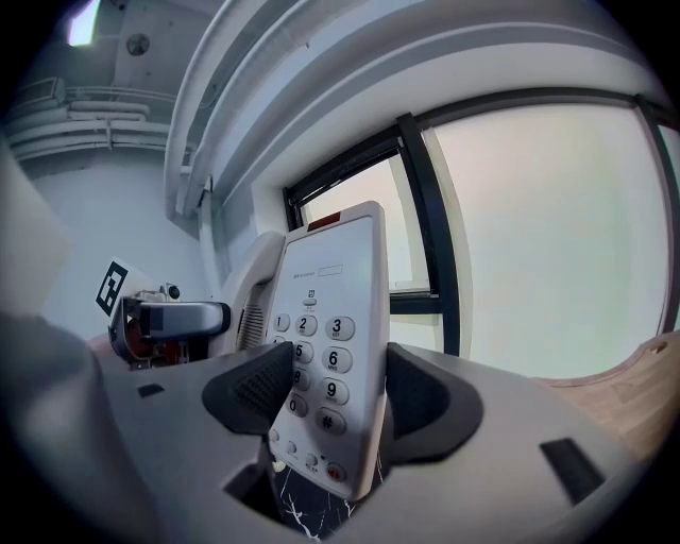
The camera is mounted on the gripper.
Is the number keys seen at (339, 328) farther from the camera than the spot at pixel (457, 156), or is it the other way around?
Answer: the spot at pixel (457, 156)
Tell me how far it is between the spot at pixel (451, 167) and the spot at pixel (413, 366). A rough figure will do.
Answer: 34 in
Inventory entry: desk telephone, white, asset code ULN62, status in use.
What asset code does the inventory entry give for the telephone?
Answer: ULN62
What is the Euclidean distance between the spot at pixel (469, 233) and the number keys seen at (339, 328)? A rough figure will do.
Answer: 31 in
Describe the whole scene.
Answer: A wide, round-edged view shows a gripper with black fingertips holding a white telephone up in a room. Behind it are bright, dark-framed windows, with pipes along the ceiling and a pale wall to the left. A black and white square marker and some equipment can be seen on the left side.
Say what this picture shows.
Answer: A gripper with black fingertips is holding a white push-button telephone in a room with a large window.
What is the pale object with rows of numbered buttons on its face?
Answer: It is a white desk telephone with a handset on its side.
